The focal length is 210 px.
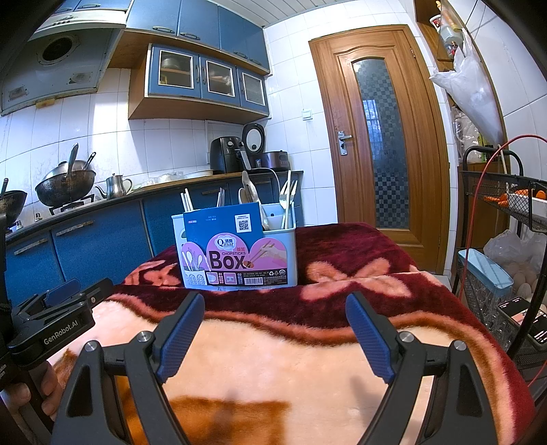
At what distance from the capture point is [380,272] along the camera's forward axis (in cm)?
30.1

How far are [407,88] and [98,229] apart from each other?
6.064 feet

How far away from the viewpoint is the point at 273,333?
19.3 centimetres

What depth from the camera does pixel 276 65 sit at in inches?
54.98

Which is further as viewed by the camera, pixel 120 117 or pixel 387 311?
pixel 120 117

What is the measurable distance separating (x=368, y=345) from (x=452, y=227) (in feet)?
5.030

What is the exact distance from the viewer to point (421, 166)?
42.89 inches

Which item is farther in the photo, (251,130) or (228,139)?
(251,130)

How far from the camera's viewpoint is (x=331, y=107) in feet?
4.236

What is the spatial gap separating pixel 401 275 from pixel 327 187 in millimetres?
1382

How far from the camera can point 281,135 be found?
5.277ft

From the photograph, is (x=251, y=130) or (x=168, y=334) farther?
(x=251, y=130)

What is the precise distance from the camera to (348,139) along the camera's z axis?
130.9 centimetres

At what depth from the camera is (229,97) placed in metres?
1.202

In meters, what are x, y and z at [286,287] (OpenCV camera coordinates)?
(0.017, 0.068, 0.284)

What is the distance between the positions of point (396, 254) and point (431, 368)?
0.311 m

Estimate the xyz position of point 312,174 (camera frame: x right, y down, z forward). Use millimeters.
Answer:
(302, -498, 1573)

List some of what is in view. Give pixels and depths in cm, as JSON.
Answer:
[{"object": "blanket", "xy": [274, 359], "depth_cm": 16.0}, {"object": "spoon", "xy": [251, 190], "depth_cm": 32.9}]
